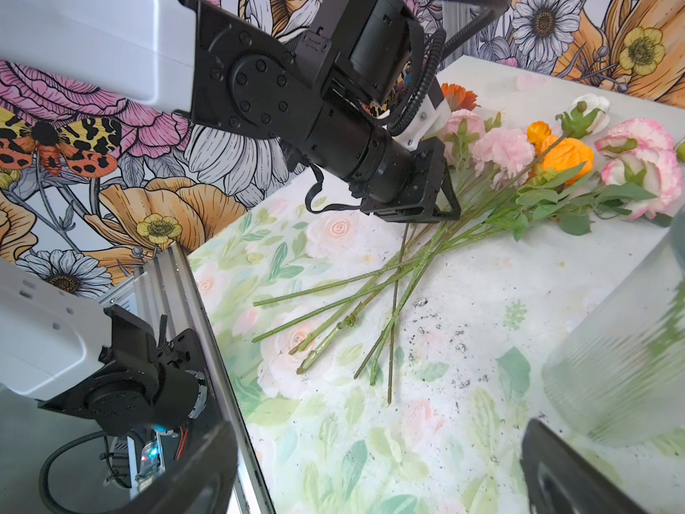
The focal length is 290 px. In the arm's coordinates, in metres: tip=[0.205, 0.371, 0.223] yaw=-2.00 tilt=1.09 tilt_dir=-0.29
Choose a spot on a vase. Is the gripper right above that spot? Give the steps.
Vase: pixel (682, 343)
Where the gripper would land: (437, 466)
Offset right in the picture ≈ 0.133 m
Offset up in the picture ≈ 0.038 m
Picture right, in the arm's axes = (cos(yaw), sin(yaw)) = (cos(-2.00), sin(-2.00)) = (-0.416, -0.909)
Picture up, in the arm's axes = (-sin(yaw), cos(yaw)) = (0.909, -0.416)
Move = offset right × picture right + offset up × picture up = 0.133 × (-0.416, -0.909) + 0.038 × (0.909, -0.416) = (-0.021, -0.137) m
Goal = tip + move = (0.205, 0.371) + (-0.021, -0.137) = (0.184, 0.234) m
Length of the move = √((-0.021)² + (-0.137)²) = 0.139 m
Lined up (within 0.02 m)? 0.139 ≥ 0.02, so no
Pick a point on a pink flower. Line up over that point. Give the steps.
Pink flower: pixel (659, 161)
Where the gripper would land: (437, 466)
Offset right in the picture ≈ 0.265 m
Offset up in the picture ≈ 0.245 m
Picture right, in the arm's axes = (cos(yaw), sin(yaw)) = (cos(-2.00), sin(-2.00)) = (-0.416, -0.909)
Picture up, in the arm's axes = (-sin(yaw), cos(yaw)) = (0.909, -0.416)
Move = offset right × picture right + offset up × picture up = 0.265 × (-0.416, -0.909) + 0.245 × (0.909, -0.416) = (0.112, -0.343) m
Goal = tip + move = (0.205, 0.371) + (0.112, -0.343) = (0.317, 0.028) m
Length of the move = √(0.112² + (-0.343)²) = 0.361 m
Lined up already (within 0.02 m)? 0.361 ≥ 0.02, so no
